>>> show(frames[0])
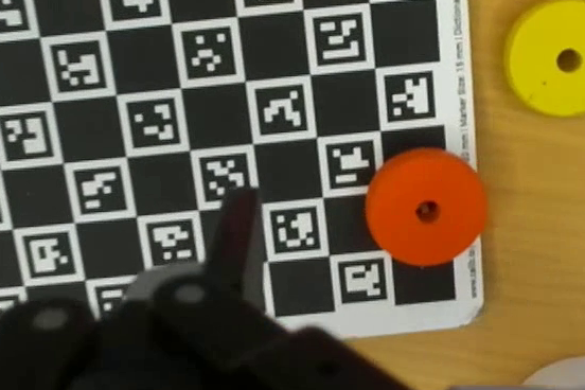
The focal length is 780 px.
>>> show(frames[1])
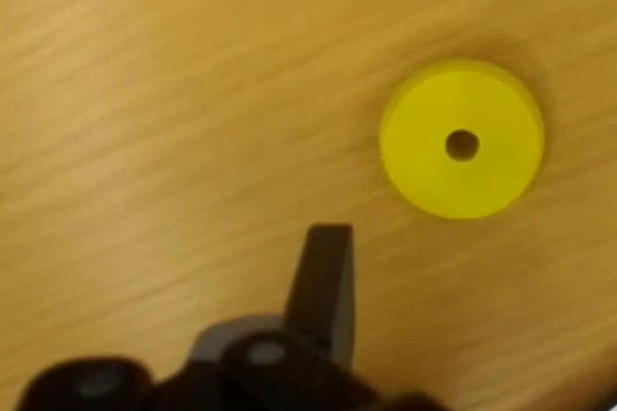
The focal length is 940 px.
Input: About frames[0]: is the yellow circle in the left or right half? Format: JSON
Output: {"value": "right"}
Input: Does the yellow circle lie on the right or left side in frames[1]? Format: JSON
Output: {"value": "right"}
